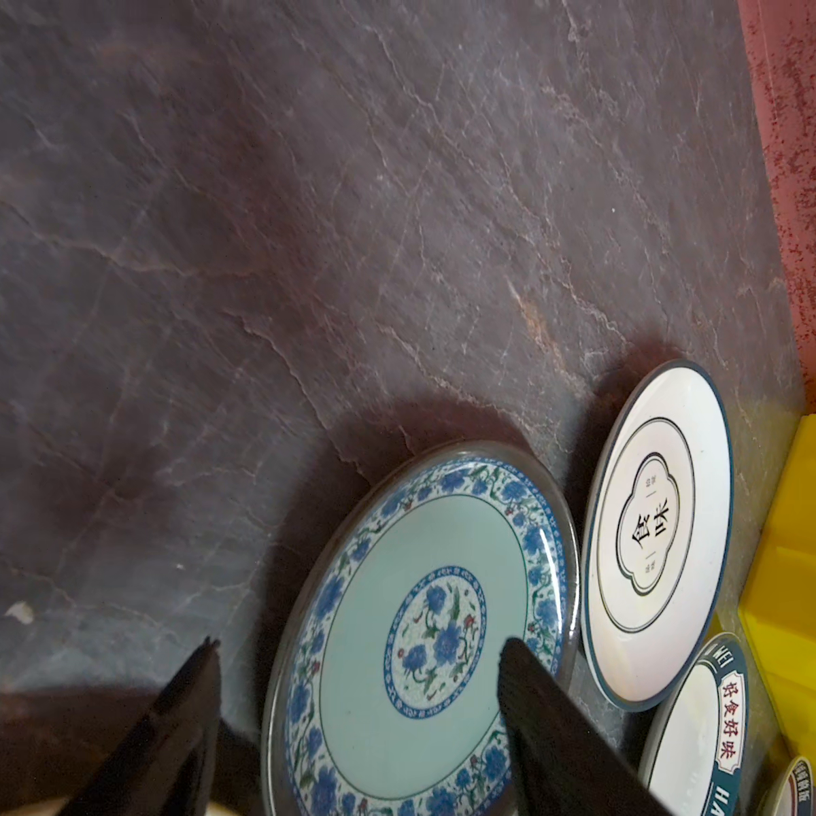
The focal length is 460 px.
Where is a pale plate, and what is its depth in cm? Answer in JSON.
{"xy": [657, 525], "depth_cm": 27.9}
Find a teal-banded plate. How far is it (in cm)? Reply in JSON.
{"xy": [689, 772], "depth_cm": 33.4}
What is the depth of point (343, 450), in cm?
15.3
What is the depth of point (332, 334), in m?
0.147
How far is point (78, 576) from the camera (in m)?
0.111
